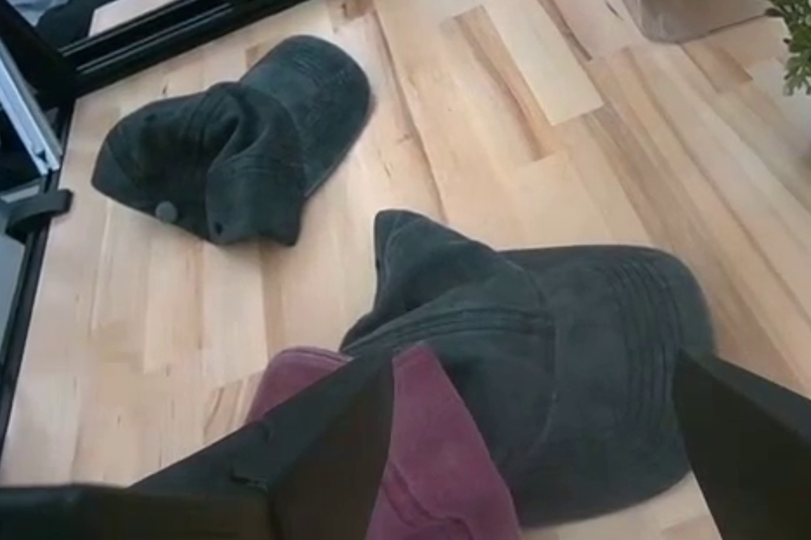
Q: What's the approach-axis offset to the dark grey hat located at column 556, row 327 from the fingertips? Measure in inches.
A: Roughly 6.0 inches ahead of the tips.
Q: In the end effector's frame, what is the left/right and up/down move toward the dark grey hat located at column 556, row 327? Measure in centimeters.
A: The alignment correction needed for the dark grey hat located at column 556, row 327 in the gripper's frame is 2.3 centimeters to the right and 6.4 centimeters down.
